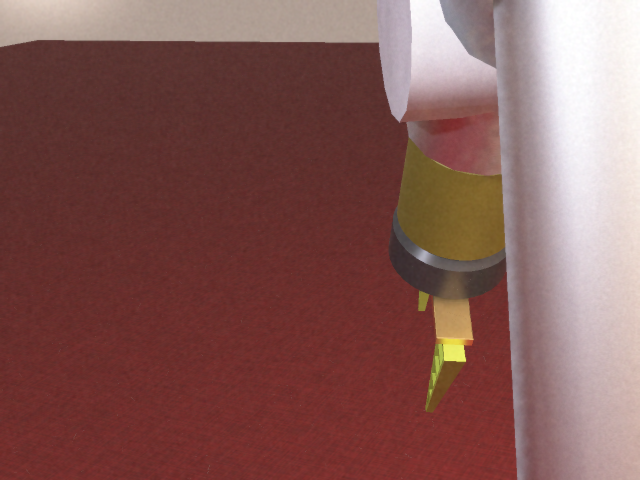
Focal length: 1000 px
Prompt: which one closer to camera, the surface at (587,314) or the surface at (474,133)?
Response: It looks like the surface at (587,314) is nearer.

Prompt: Please compute the straight-line distance between the surface at (474,133) and the surface at (587,314).
Response: Just about 22cm.

Prompt: I need the actual distance from the surface at (561,308) to the surface at (601,424), not the on-screen one.
Response: Approximately 3cm.

Prompt: How far is it from the surface at (442,244) over to the surface at (406,17)?
Response: Roughly 15cm in a straight line.

Prompt: Guess how far the surface at (406,17) is from the lens.
Response: About 43cm from the camera.

Prompt: What's the z-distance of the surface at (561,308) from the camera?
Response: About 27cm.

Prompt: How far back from the lens is the surface at (601,424)?
Response: Roughly 27cm from the viewpoint.

